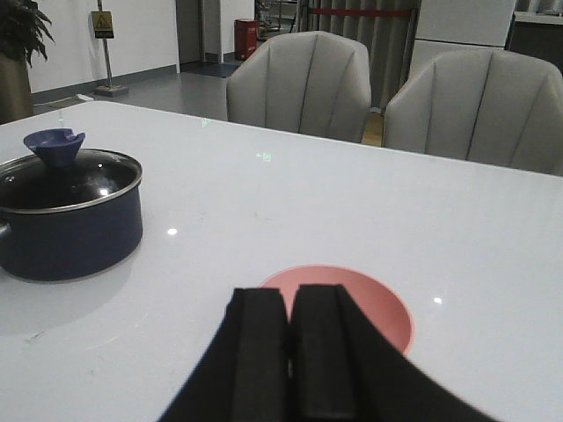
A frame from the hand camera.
Q1. Compared with the spot at [482, 120], is the spot at [63, 216] closer to the camera?
A: No B: Yes
A1. B: Yes

Q2. camera distance: the spot at [435, 396] less than the spot at [42, 335]?
A: Yes B: No
A2. A: Yes

Q3. Could you work out the distance between the spot at [482, 120] and the spot at [435, 396]?
A: 1299 millimeters B: 2406 millimeters
A3. A: 1299 millimeters

Q4. From where the camera is, is the spot at [115, 305] the more distant one compared to the spot at [500, 71]?
A: Yes B: No
A4. B: No

Q5. Estimate depth: the spot at [188, 283].
A: 888 millimeters B: 477 millimeters C: 1653 millimeters
A5. B: 477 millimeters

Q6. How far is the spot at [115, 305] from the spot at [500, 71]?
A: 2150 millimeters B: 3917 millimeters C: 1181 millimeters
A6. C: 1181 millimeters

Q7. Kindly provide the distance between the spot at [188, 283] and the spot at [42, 335].
A: 144 millimeters B: 75 millimeters C: 277 millimeters D: 39 millimeters
A7. A: 144 millimeters

